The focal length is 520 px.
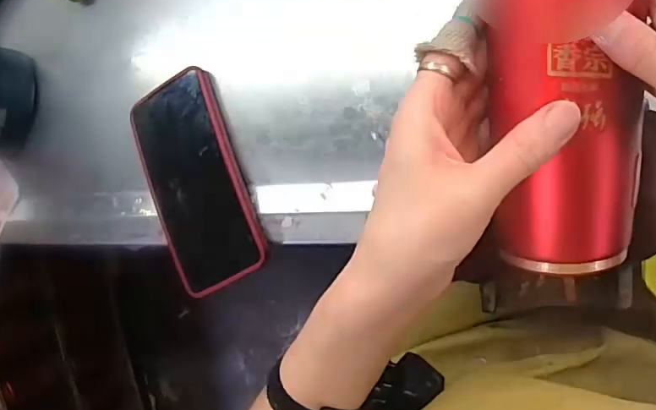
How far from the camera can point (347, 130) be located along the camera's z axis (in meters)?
0.377

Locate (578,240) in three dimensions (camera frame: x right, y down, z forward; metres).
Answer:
(0.129, 0.019, 0.247)

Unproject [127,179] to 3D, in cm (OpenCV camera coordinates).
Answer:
(-18.5, -2.2, 44.8)

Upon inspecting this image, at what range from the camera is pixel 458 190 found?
219mm

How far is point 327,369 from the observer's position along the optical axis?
0.269 meters

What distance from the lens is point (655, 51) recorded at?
178 millimetres

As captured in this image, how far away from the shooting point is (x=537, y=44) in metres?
0.226

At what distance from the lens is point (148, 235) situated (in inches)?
17.15

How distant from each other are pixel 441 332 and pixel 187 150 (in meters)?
0.269

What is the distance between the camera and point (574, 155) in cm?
23.4

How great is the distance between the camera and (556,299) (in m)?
0.325

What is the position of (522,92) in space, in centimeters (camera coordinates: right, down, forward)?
(9.1, -5.5, 23.2)

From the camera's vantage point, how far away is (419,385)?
0.316 metres
